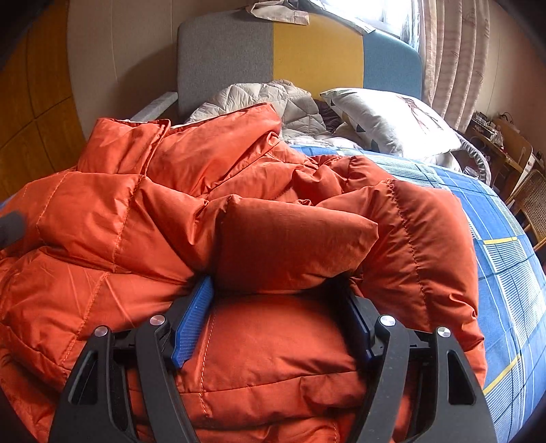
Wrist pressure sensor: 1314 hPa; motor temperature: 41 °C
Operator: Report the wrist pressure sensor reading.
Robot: 1314 hPa
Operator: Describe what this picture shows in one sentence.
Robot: A puffy red-orange padded garment or cover is bunched up between black gripper fingers on a bed with a blue plaid sheet, with a grey, yellow and blue headboard behind it.
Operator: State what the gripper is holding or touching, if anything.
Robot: The gripper's fingers are pressed into the puffy red-orange fabric.
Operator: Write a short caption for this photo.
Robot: Gripper at a puffy red garment on a bed
Operator: Tell me the distance between the surface at (192, 194) and the point located at (392, 119).
Robot: 557 mm.
Operator: camera to the surface at (213, 261) distance pls
Robot: 104 mm.
